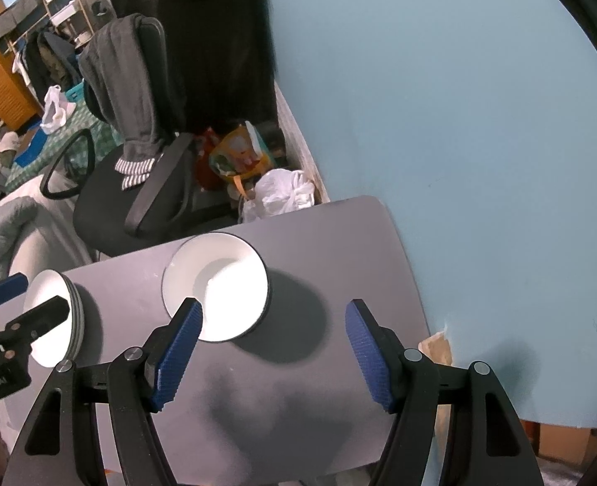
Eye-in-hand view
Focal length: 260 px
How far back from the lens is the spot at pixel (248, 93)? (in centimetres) ~90.9 centimetres.
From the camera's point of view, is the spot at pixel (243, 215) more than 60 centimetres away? Yes.
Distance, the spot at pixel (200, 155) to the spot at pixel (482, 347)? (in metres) ~1.112 metres.
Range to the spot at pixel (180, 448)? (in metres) ~0.243 metres.
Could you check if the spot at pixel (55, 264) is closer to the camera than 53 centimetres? No.
